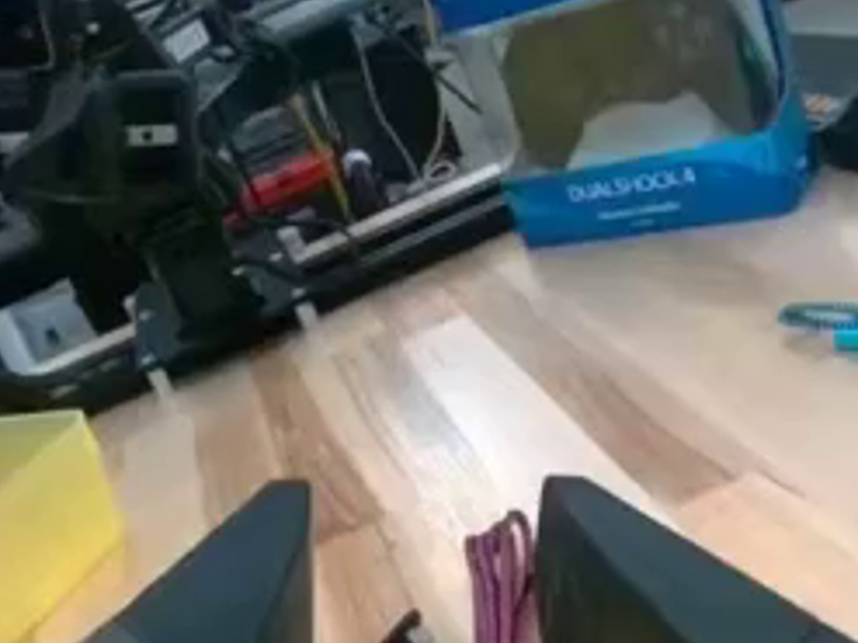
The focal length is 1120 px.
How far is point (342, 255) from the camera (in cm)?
79.0
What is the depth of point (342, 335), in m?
0.700
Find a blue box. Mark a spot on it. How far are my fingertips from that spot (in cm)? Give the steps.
Where the fingertips would meet: at (427, 526), depth: about 10.9 cm
Blue box: at (637, 53), depth: about 62.0 cm
Ahead = object depth - fingertip depth = 62.0 - 10.9 = 51.1 cm
Right of the fingertips: about 16.6 cm
Down from the fingertips: about -17.5 cm
Total distance = sqrt(ahead^2 + right^2 + down^2) = sqrt(51.1^2 + 16.6^2 + (-17.5)^2) = 56.5 cm
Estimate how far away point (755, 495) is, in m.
0.391
